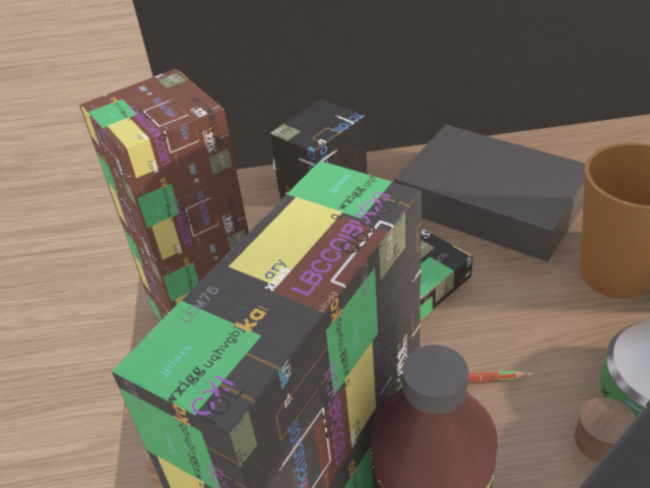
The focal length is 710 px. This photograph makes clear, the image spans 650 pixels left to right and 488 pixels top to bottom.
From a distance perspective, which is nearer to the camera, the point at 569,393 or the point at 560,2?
the point at 569,393

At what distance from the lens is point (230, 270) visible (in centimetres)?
31.2

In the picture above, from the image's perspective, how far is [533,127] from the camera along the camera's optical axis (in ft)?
3.40

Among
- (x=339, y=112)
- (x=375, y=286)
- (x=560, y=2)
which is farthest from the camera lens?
(x=560, y=2)

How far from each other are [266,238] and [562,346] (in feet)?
1.04

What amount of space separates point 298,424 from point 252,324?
1.92 inches

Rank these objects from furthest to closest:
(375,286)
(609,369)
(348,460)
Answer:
1. (609,369)
2. (348,460)
3. (375,286)

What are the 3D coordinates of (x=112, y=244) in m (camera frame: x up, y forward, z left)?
(-0.001, 1.869, 0.556)

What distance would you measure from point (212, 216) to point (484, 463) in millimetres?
257

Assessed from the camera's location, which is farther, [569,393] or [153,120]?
[569,393]

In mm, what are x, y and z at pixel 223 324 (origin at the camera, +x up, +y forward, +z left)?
(-33, 289, 41)

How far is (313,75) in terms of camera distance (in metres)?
0.94

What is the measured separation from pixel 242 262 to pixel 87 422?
127.5 centimetres

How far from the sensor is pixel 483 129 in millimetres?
1029

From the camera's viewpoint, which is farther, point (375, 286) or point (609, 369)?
point (609, 369)

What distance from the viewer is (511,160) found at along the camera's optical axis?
670 mm

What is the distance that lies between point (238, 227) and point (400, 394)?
0.722 ft

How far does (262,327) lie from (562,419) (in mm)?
303

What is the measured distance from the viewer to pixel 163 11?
2.832 ft

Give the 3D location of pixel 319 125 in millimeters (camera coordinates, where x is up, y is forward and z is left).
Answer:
(72, 436, 3)

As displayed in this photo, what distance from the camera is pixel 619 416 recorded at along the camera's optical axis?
472 mm

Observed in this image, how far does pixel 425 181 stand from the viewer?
0.66m

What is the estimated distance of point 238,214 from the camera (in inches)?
20.39
